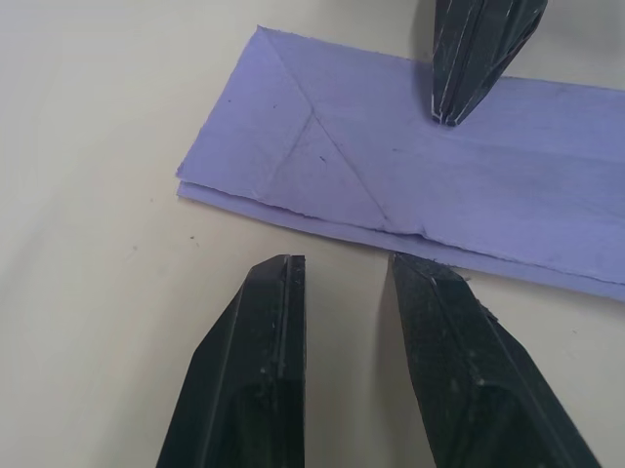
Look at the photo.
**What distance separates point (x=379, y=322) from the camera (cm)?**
Roughly 9.7 centimetres.

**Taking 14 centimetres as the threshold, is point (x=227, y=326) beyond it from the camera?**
no

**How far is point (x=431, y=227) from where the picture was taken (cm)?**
9.9 centimetres from the camera.

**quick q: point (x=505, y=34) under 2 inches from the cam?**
no

